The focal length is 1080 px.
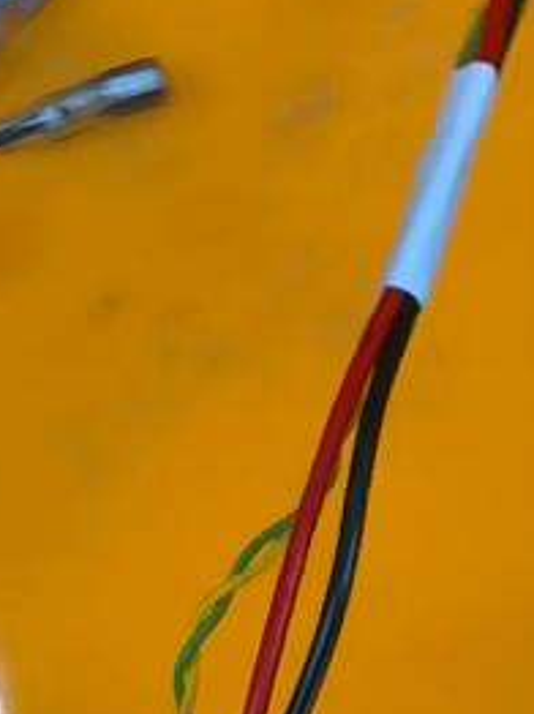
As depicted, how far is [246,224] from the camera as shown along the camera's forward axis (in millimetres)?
146

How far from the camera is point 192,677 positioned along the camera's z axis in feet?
0.554

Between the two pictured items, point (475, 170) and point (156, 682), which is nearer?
point (475, 170)

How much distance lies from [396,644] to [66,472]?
0.059m

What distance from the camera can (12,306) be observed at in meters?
0.149

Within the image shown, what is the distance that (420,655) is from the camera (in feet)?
0.555

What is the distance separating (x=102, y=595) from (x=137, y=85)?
77 mm

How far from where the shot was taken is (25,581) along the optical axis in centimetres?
16.4

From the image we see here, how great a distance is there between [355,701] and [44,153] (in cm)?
9.8

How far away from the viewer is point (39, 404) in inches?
6.06

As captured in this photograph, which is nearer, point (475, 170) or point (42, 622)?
point (475, 170)

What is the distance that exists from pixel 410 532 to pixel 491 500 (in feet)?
0.042

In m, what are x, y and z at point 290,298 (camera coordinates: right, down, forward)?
(0.003, -0.008, 0.150)

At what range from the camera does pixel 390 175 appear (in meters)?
0.145

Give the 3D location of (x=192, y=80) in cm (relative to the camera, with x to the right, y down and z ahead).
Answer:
(-1.0, -3.4, 14.0)

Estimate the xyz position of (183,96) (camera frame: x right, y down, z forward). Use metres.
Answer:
(-0.011, -0.033, 0.141)

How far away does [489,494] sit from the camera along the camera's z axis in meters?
0.160

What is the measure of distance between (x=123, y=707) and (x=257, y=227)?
82 mm

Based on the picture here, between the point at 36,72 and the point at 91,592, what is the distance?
77 millimetres

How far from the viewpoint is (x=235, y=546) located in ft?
0.532
